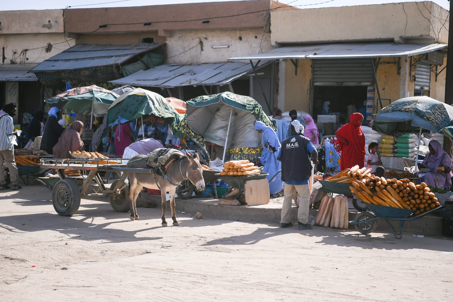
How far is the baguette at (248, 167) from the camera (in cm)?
1057.0
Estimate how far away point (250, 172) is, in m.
10.523
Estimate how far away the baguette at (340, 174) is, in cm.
928.1
